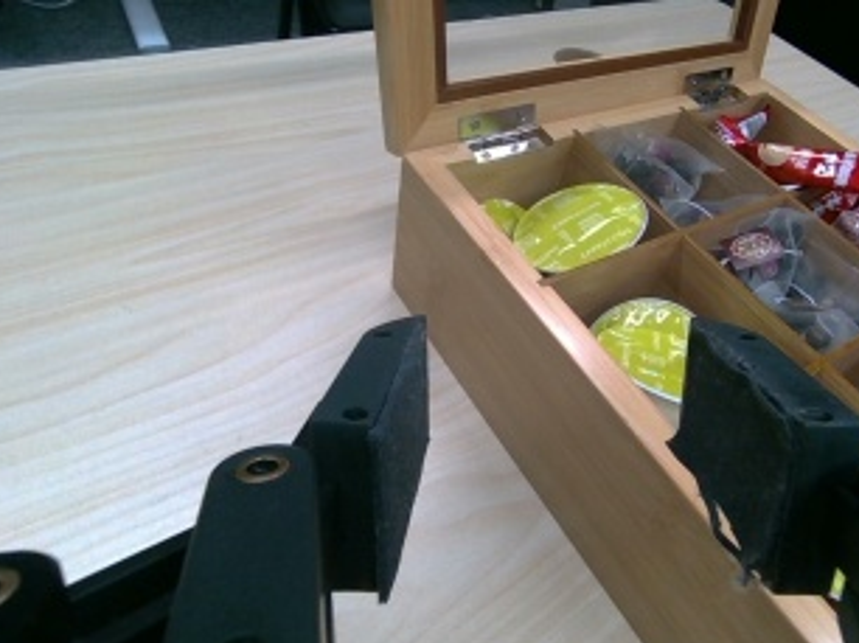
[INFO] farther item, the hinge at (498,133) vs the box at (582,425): the hinge
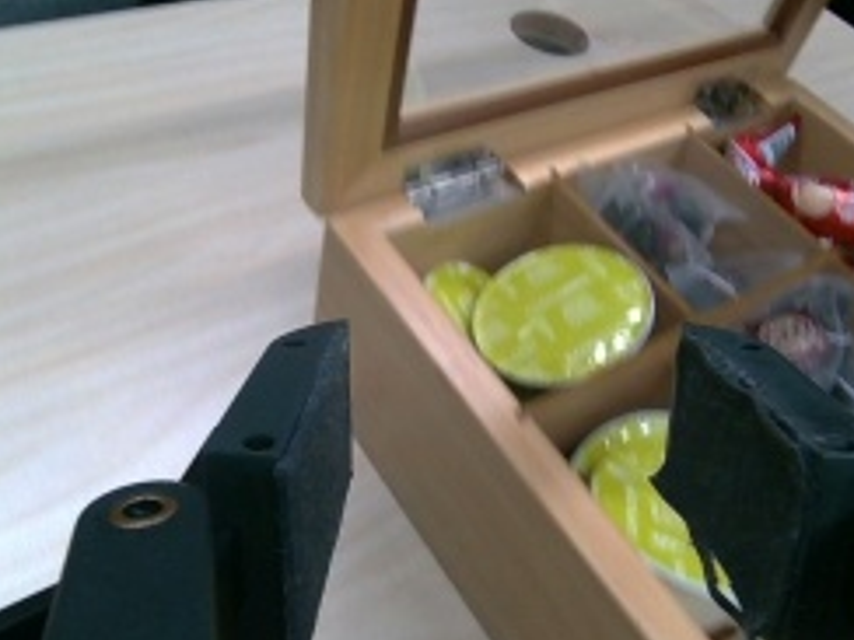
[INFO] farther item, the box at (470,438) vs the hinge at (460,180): the hinge
